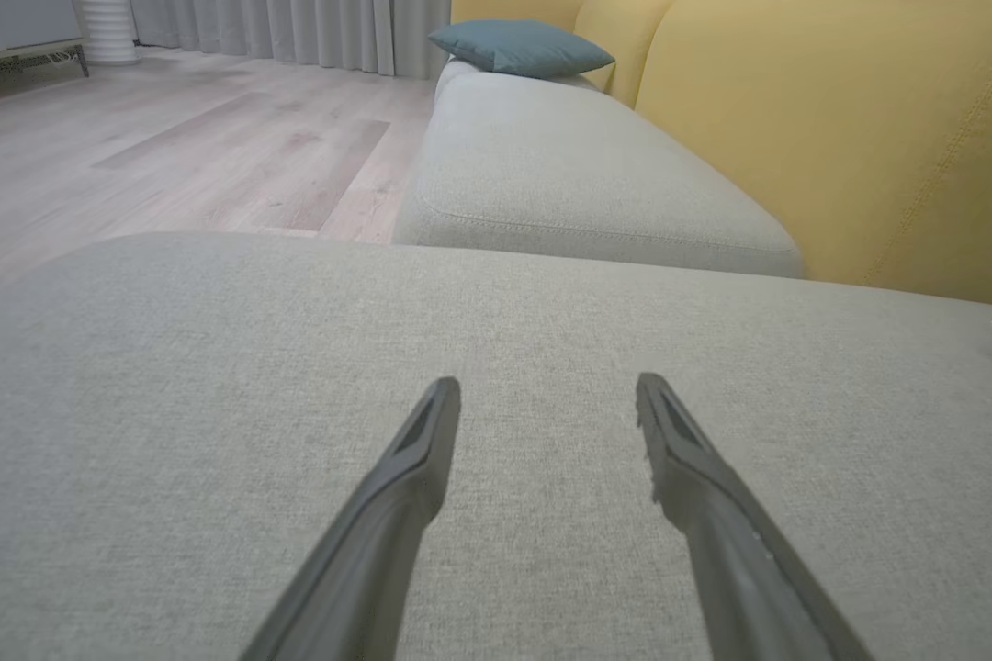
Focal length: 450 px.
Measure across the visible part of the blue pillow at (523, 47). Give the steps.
Physical span ≈ 64.9 cm
Edge pixels: (431, 34), (614, 60)
Span in the image = √((614 - 431)² + (60 - 34)²) = 185 px
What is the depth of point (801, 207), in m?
0.684
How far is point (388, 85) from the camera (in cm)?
277.3
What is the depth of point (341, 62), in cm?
302.6
